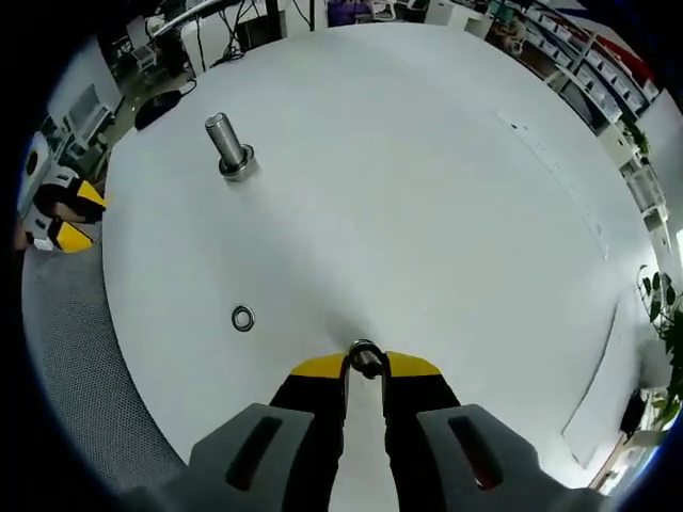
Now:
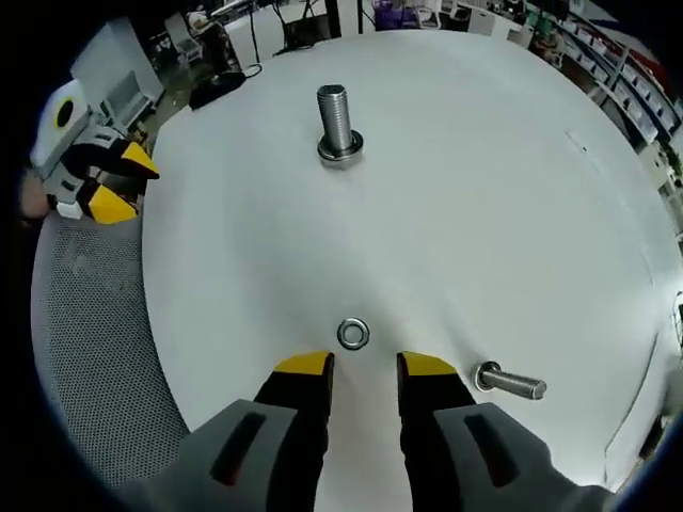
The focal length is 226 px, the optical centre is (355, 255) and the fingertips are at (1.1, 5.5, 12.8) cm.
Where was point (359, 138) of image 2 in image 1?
[251, 150]
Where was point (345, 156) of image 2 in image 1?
[240, 169]
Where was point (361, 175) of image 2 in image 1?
[256, 184]
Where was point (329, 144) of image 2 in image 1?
[225, 161]
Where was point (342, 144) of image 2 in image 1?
[236, 159]
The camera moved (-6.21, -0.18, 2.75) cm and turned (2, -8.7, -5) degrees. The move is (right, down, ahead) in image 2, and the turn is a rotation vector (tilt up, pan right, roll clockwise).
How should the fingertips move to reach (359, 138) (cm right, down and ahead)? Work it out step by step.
Same point in image 1: (251, 150)
Lens distortion: too large to triangulate
Estimated depth ≈ 16.3 cm
Right of the camera ≈ 0.3 cm
Down from the camera ≈ -9.4 cm
From the fingertips = (right, down, depth) − fingertips = (0.3, -9.4, 16.3) − (1.1, 5.5, 12.8) = (-0.8, -14.9, 3.5) cm
Would the fingertips close on that exact spot? no
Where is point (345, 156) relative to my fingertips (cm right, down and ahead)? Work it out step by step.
Same point in image 1: (240, 169)
Lens distortion: too large to triangulate
Estimated depth ≈ 15.8 cm
Right of the camera ≈ -0.8 cm
Down from the camera ≈ -7.5 cm
From the fingertips = (right, down, depth) − fingertips = (-0.8, -7.5, 15.8) − (1.1, 5.5, 12.8) = (-1.9, -13.0, 3.0) cm
Would the fingertips close on that exact spot? no
